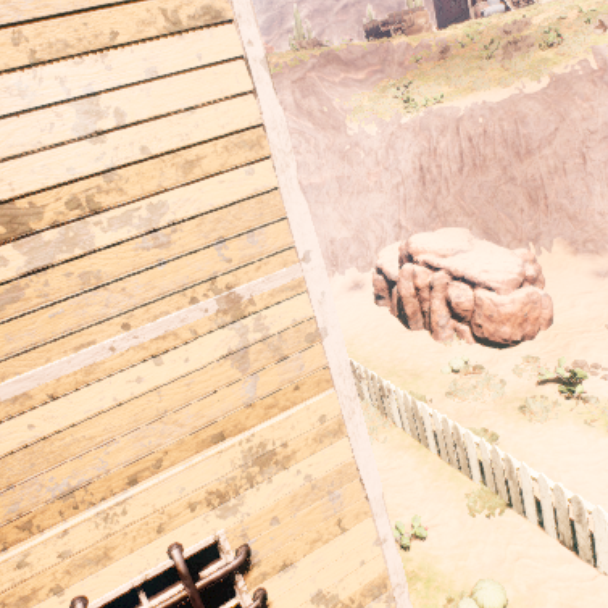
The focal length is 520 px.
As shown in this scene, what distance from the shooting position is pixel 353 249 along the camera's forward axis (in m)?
18.2

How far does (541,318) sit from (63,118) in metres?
11.2

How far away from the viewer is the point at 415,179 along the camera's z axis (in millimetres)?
17511

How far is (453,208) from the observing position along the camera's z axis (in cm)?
1670

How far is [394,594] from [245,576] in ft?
5.12

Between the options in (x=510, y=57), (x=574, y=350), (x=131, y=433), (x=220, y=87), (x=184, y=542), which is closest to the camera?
(x=220, y=87)

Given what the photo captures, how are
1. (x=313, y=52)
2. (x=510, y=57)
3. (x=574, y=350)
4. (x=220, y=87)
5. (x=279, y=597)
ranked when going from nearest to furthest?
(x=220, y=87), (x=279, y=597), (x=574, y=350), (x=510, y=57), (x=313, y=52)

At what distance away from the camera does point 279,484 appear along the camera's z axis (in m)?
4.08

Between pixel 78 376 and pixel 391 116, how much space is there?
1834cm

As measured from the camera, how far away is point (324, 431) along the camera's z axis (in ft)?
13.6

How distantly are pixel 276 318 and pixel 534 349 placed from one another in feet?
29.6

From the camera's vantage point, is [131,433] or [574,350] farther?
[574,350]

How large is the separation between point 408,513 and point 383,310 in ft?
24.9

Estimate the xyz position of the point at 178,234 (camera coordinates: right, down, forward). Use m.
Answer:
(-0.82, -0.46, 3.29)

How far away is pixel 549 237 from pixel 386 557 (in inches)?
520

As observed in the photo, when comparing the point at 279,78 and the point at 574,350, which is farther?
the point at 279,78

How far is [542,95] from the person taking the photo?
16046mm

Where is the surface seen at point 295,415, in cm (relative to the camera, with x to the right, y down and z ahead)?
(-7, 84, 399)

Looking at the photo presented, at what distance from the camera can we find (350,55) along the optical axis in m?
23.8

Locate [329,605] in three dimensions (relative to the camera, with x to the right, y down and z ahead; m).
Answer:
(0.21, 2.59, 4.59)

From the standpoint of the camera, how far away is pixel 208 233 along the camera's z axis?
337cm

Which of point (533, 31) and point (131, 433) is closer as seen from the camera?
point (131, 433)

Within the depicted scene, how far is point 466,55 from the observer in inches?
847
